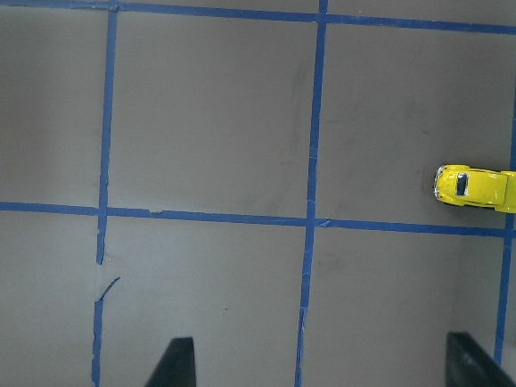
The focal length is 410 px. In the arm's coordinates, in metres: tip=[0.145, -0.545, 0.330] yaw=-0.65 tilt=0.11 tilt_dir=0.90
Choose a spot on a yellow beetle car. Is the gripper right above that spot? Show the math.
Yellow beetle car: at (460, 185)
Going straight down, the gripper lands at: (298, 248)
Offset right in the picture ≈ 0.180 m
Offset up in the picture ≈ 0.072 m
Picture right, in the arm's axes = (cos(yaw), sin(yaw)) = (cos(-0.65), sin(-0.65)) = (0.796, -0.605)
Picture up, in the arm's axes = (-sin(yaw), cos(yaw)) = (0.605, 0.796)
Move = offset right * picture right + offset up * picture up = 0.180 * (0.796, -0.605) + 0.072 * (0.605, 0.796) = (0.187, -0.052) m
New position = tip + move = (0.145, -0.545) + (0.187, -0.052) = (0.332, -0.597) m
Length of the move = sqrt(0.187^2 + (-0.052)^2) = 0.194 m
Lined up (within 0.02 m)? 0.194 >= 0.02, so no
